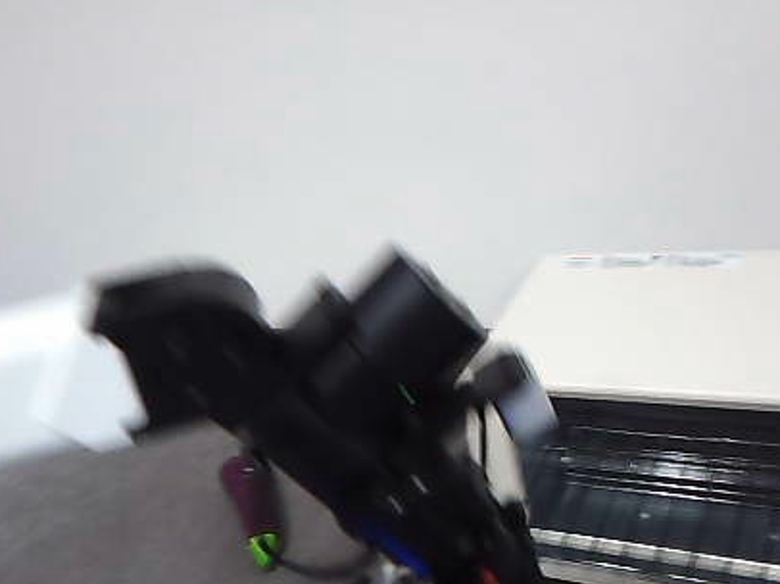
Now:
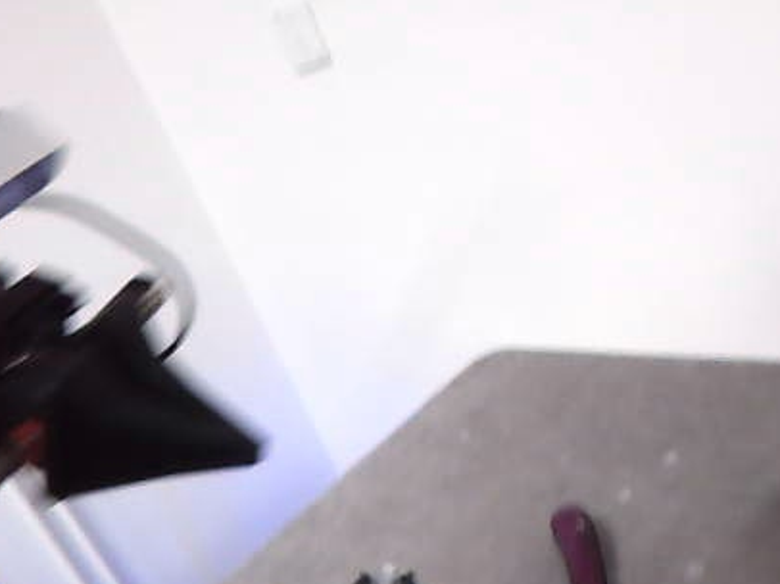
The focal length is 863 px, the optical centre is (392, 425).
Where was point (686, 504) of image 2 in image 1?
hidden
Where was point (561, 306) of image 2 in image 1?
hidden
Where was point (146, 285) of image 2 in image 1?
moved
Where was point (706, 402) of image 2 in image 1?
hidden
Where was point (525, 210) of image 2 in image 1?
[174, 186]
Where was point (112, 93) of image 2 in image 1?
out of view
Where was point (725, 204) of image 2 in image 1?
[357, 186]
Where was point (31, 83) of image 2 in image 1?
out of view
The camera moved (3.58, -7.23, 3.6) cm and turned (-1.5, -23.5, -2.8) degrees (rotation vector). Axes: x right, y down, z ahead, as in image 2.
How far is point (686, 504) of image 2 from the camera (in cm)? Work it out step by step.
Match in image 1: hidden, so can't triangulate
Estimated depth ≈ 85.7 cm
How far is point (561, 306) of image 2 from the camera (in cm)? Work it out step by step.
Match in image 1: hidden, so can't triangulate
Estimated depth ≈ 118.7 cm
